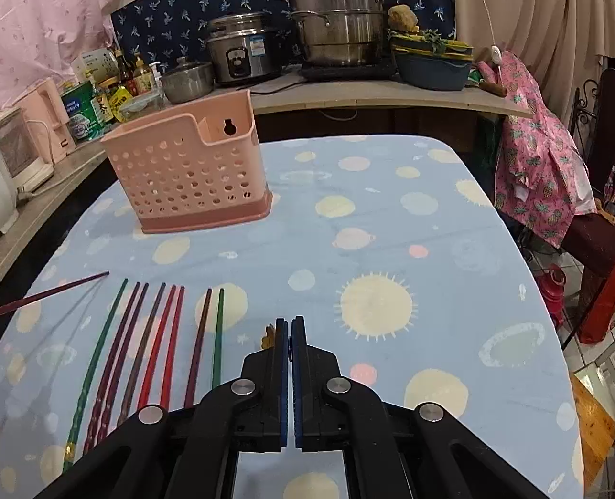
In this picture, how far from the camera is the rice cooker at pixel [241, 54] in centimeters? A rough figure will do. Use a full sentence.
The rice cooker at pixel [241, 54] is at a depth of 77 cm.
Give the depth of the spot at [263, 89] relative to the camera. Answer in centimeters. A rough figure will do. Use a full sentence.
Looking through the camera, the spot at [263, 89] is about 77 cm away.
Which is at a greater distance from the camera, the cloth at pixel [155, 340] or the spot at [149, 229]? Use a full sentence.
Out of the cloth at pixel [155, 340] and the spot at [149, 229], the one further from the camera is the spot at [149, 229].
